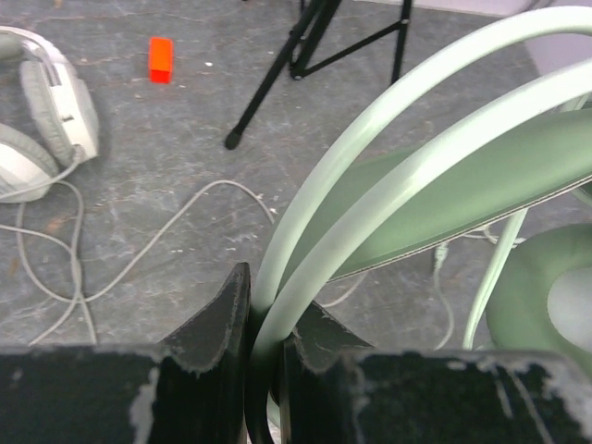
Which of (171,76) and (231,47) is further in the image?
(231,47)

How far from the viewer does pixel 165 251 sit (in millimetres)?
436

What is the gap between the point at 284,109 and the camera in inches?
21.94

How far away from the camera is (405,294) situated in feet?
1.714

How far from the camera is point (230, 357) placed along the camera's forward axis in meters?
0.074

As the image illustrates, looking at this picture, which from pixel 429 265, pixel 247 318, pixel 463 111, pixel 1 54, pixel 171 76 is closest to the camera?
pixel 247 318

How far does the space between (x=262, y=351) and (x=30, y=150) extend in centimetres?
35.4

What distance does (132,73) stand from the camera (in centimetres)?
49.6

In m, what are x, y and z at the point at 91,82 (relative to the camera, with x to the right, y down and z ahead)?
(-0.252, -0.171, 0.473)

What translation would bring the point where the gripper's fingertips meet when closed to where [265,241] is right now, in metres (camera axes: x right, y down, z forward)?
(-0.025, 0.005, 0.332)

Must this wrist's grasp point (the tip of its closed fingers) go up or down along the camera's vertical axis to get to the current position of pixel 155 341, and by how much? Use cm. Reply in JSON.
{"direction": "down", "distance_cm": 10.5}

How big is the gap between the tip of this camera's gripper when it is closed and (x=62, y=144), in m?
0.315

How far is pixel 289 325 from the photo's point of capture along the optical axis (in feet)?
0.293

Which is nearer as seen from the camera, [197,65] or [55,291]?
[55,291]

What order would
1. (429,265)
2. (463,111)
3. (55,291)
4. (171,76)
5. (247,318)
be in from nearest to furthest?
(247,318), (55,291), (171,76), (429,265), (463,111)

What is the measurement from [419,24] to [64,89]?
0.607m

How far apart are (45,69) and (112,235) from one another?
17.4cm

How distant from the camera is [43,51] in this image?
374 millimetres

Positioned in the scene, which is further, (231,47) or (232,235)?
(231,47)

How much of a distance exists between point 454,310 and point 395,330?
0.096 metres

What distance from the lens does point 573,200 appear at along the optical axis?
69.5 centimetres

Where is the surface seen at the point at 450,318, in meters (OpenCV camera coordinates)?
(0.199, 0.126, 0.532)

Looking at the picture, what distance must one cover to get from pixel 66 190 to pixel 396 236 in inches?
16.67

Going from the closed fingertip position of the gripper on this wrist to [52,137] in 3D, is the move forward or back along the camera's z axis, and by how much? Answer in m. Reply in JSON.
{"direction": "forward", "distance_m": 0.206}

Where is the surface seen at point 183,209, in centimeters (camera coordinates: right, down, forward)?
(-13.2, -1.4, 45.8)

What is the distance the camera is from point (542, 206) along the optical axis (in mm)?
665

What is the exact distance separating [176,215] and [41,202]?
5.61 inches
